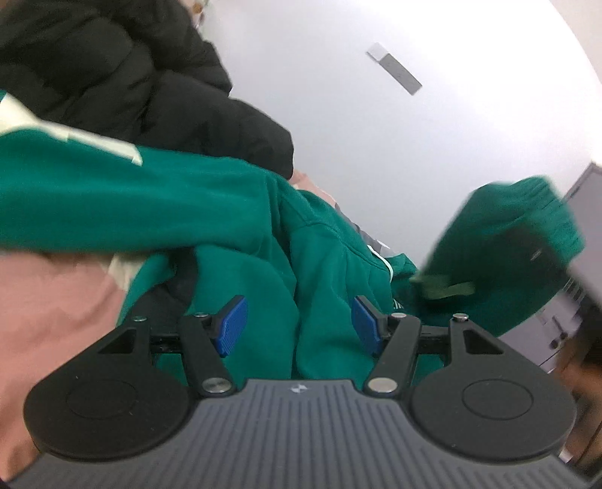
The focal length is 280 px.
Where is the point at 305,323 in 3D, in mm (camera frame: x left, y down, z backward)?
(-8, 85, -273)

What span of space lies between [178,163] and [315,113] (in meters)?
1.335

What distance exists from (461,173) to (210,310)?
5.640 ft

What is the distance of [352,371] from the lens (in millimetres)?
255

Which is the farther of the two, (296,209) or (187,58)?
(187,58)

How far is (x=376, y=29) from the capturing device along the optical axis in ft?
3.945

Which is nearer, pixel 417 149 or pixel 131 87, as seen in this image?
pixel 131 87

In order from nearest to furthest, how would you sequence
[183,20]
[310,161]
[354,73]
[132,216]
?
1. [132,216]
2. [183,20]
3. [354,73]
4. [310,161]

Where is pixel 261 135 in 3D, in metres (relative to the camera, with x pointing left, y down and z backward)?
(0.064, -0.180, -0.471)

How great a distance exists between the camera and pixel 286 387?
0.194 feet

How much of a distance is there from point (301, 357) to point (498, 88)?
183.5cm

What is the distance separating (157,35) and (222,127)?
8.59 inches

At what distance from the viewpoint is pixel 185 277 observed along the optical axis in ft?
0.728

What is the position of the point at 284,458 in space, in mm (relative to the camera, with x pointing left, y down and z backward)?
(2, 39, -39)

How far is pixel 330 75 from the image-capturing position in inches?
53.96

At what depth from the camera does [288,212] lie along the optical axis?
0.388 meters

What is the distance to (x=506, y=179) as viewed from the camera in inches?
55.83

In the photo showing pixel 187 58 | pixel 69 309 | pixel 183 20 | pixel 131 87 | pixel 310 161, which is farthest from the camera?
pixel 310 161

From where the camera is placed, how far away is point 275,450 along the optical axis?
41 mm

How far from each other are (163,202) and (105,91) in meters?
0.180

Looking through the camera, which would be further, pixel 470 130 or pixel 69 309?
pixel 470 130

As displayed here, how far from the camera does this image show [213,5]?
4.001 ft

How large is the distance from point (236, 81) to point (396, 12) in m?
1.030
